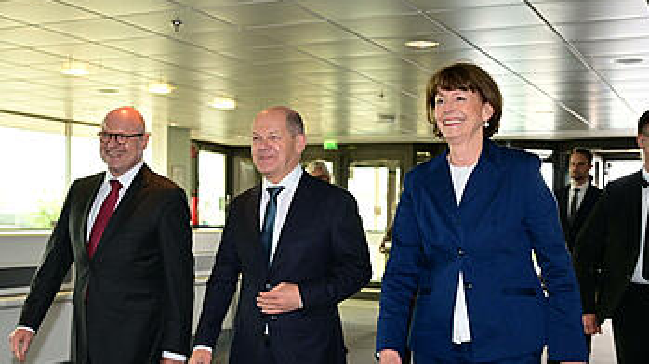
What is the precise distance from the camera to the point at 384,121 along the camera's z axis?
49.1 feet

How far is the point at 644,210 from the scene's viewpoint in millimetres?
4170

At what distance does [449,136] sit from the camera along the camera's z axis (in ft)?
9.26

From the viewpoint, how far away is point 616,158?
16.4 metres

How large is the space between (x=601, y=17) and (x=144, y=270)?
528cm

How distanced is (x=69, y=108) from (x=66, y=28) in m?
6.37

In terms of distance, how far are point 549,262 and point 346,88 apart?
881cm

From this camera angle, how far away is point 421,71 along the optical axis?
999 centimetres

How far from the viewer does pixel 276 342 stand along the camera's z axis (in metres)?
2.99

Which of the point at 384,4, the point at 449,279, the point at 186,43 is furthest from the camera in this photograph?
the point at 186,43

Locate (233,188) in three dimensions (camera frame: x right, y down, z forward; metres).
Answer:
(-2.06, 0.15, 19.82)

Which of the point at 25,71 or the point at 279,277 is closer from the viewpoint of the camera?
the point at 279,277

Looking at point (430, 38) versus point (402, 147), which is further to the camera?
point (402, 147)

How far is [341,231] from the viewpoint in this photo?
10.3 feet

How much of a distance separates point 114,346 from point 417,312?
46.3 inches

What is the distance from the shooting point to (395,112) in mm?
13643

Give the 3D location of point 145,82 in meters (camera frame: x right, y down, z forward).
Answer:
(-2.29, -1.27, 11.29)

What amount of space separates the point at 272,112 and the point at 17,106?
40.5 feet

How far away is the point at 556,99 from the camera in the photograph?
11.8 metres

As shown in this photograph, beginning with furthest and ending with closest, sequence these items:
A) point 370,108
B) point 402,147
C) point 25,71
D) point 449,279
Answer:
point 402,147 > point 370,108 > point 25,71 > point 449,279

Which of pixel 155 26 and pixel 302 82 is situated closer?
pixel 155 26

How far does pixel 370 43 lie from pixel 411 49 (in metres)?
0.47

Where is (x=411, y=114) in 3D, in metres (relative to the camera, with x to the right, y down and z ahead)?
(1.36, -1.06, 14.02)
